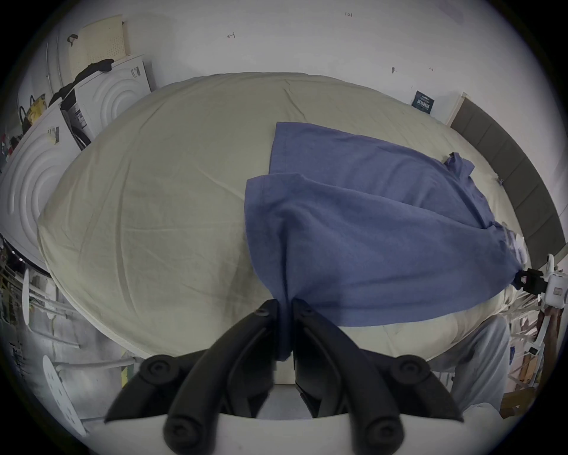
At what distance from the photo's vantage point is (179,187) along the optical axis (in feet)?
0.666

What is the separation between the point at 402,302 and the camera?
0.459 ft

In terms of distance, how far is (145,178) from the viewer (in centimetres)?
21.1

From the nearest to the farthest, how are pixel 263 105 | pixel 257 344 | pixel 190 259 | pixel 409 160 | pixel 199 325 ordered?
pixel 257 344, pixel 199 325, pixel 190 259, pixel 409 160, pixel 263 105

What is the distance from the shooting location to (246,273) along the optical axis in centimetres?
15.6

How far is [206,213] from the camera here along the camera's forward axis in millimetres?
185

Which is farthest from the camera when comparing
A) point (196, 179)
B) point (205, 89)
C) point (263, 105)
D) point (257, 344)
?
point (205, 89)

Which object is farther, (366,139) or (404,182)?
(366,139)

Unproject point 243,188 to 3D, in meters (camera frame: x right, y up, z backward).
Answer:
(-0.051, 0.050, -0.204)

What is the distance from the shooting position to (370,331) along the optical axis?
0.134 meters

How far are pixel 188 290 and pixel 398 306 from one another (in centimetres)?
21.8

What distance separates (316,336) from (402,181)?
267mm

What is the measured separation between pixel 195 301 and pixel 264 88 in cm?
59.8

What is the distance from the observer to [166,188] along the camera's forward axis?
0.202 m

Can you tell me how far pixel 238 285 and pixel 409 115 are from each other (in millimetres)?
855

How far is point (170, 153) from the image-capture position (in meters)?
0.241

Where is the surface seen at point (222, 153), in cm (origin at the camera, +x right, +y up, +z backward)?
(-9.8, 11.9, -23.8)

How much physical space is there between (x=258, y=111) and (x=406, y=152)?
0.333 m

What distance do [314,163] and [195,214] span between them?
173 millimetres

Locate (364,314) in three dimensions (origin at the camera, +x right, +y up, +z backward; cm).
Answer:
(7.8, -8.4, -13.8)

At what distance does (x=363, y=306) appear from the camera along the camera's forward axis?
0.138 m
